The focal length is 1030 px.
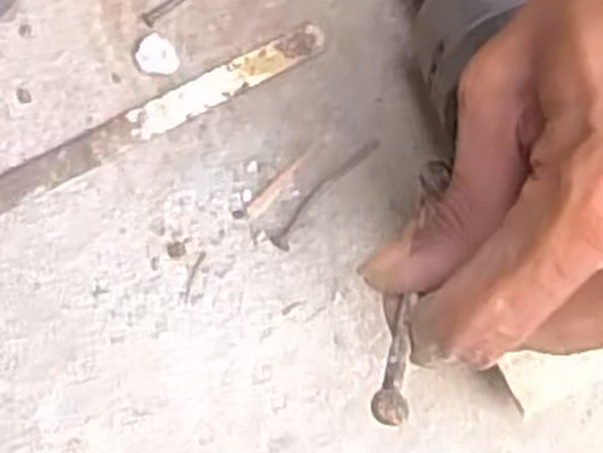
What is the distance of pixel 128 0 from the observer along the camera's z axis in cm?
37.1

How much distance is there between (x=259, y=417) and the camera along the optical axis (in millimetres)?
331

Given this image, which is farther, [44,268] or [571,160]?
[44,268]

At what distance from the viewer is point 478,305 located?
0.721 feet

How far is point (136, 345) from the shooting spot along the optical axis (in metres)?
0.34

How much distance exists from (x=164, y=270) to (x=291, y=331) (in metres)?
0.05

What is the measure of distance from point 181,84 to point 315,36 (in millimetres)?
51

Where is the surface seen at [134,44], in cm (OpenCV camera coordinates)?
(-6.0, -6.5, 36.6)

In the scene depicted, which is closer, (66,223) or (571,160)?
(571,160)

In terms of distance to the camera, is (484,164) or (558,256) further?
(484,164)

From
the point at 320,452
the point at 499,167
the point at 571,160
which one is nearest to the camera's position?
the point at 571,160

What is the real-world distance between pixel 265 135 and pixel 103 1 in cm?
7.8

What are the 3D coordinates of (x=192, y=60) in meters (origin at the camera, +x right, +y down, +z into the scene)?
(-0.039, -0.059, 0.366)

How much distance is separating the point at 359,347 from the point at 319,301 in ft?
0.07

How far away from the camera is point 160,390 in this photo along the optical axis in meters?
0.33

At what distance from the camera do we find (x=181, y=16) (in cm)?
37.1

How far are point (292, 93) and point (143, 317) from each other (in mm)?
95

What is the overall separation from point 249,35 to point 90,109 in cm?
6.3

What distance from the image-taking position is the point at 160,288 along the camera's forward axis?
34.2 cm

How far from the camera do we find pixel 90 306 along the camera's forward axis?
1.114 ft

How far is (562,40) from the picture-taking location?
0.22 meters

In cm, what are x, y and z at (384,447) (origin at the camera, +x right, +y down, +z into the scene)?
(2.7, 7.0, 33.0)

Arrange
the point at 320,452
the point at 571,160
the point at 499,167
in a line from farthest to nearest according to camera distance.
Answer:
the point at 320,452
the point at 499,167
the point at 571,160
